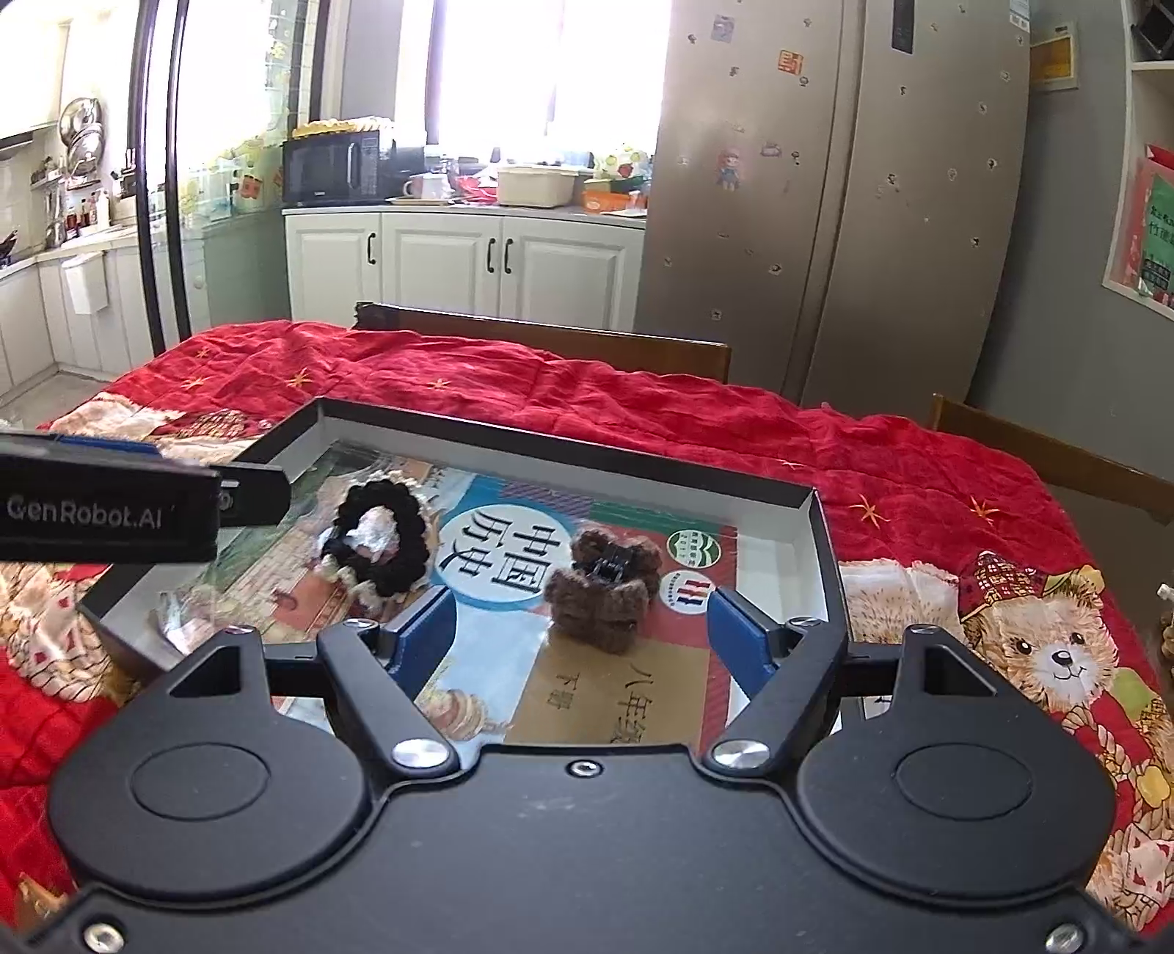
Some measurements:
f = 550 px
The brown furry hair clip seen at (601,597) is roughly 4 cm across.
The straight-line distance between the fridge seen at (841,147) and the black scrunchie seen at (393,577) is 125 cm.
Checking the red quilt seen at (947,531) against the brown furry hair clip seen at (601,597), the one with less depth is the brown furry hair clip.
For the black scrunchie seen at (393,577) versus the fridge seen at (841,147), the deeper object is the fridge.
